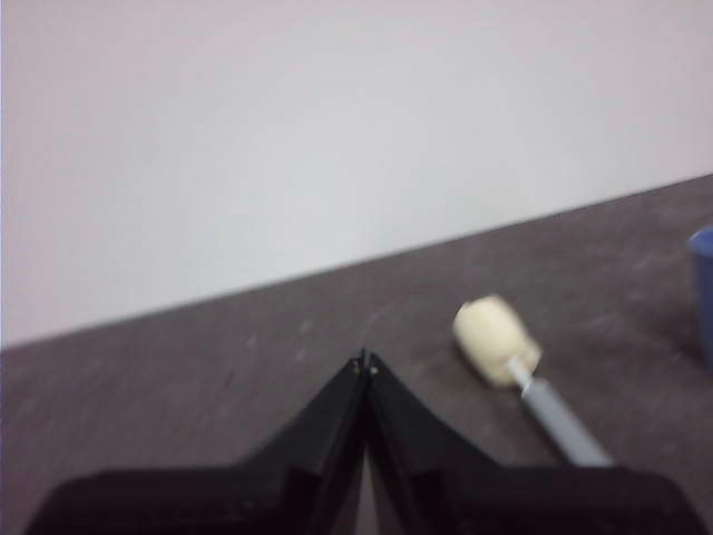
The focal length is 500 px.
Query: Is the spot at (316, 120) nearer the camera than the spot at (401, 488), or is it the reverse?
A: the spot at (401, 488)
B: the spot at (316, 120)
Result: A
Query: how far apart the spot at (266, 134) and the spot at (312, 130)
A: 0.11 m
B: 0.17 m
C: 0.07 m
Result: C
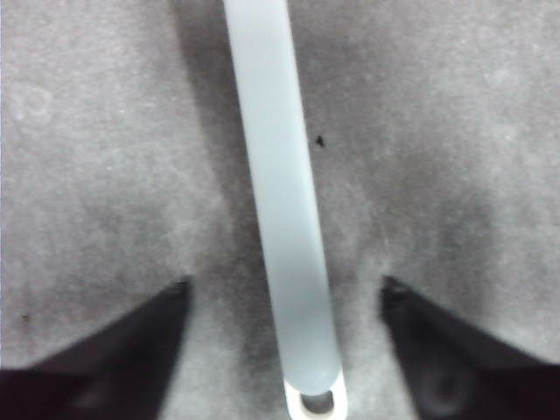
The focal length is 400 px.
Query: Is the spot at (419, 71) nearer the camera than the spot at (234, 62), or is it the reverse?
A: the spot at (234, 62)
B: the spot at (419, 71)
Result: A
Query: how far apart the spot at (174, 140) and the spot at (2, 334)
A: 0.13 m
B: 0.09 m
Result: B
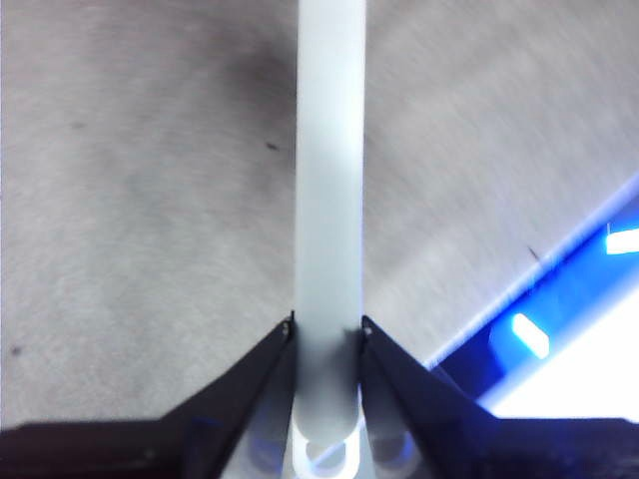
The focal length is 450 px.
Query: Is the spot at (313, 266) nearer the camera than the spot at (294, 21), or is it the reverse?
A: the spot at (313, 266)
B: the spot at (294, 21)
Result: A
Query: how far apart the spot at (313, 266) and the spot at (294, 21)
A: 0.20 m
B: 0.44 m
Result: A
